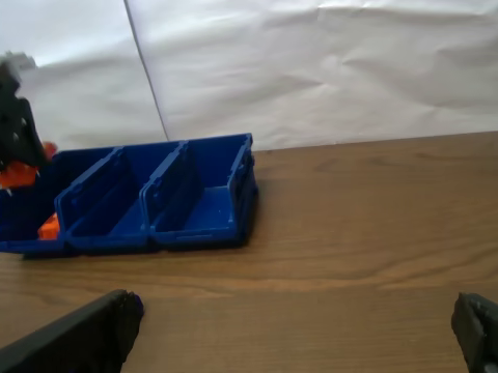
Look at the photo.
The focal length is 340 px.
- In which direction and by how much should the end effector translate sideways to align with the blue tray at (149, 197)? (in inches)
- The side-to-side move that centers the gripper on the blue tray at (149, 197) is 6.7 in left.
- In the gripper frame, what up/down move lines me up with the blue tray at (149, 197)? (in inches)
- The gripper's vertical error to the blue tray at (149, 197), expressed in its own frame, is 4.4 in down.
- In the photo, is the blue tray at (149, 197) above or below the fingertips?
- The blue tray at (149, 197) appears above the fingertips in the photo.
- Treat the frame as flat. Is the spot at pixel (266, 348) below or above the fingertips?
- The spot at pixel (266, 348) appears below the fingertips in the frame.
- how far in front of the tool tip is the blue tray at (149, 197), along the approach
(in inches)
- Depth-wise, along the approach, the blue tray at (149, 197) lies in front of the fingers by 9.8 in.
